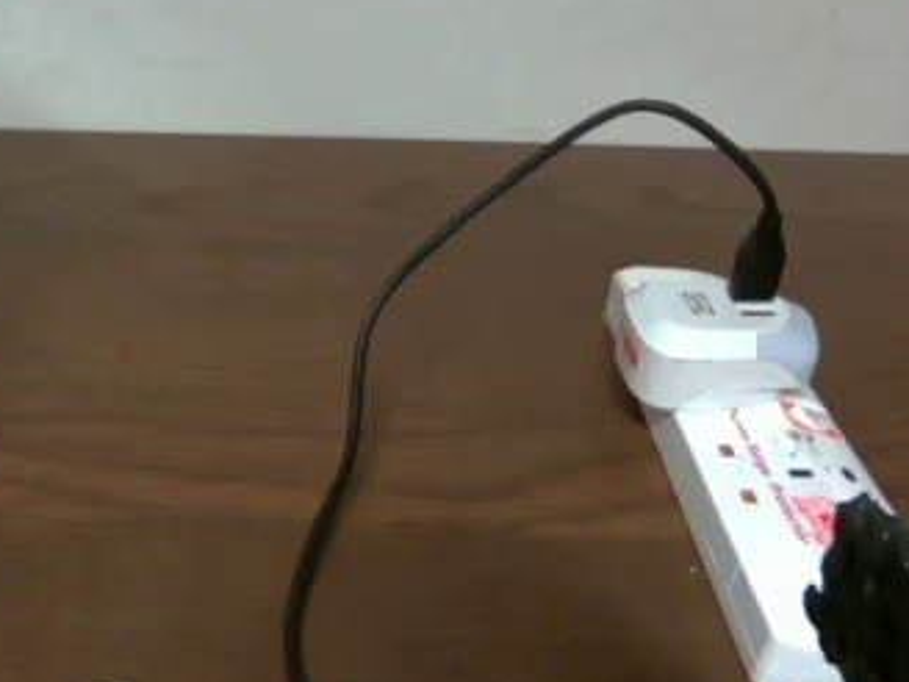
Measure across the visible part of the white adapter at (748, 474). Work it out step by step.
Actual size ≈ 6.3 cm
Endpoints: (680, 504), (840, 436)
Apparent size = √((840 − 680)² + (504 − 436)²) = 174 px
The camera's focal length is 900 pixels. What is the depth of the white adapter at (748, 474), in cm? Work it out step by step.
Distance = focal length × actual size ÷ apparent size = 900 × 6.3 ÷ 174 = 32.6 cm
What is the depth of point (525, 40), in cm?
56.9
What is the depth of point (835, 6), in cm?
55.2
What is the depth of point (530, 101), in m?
0.589
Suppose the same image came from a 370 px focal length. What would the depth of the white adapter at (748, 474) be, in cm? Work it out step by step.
Distance = focal length × actual size ÷ apparent size = 370 × 6.3 ÷ 174 = 13.4 cm
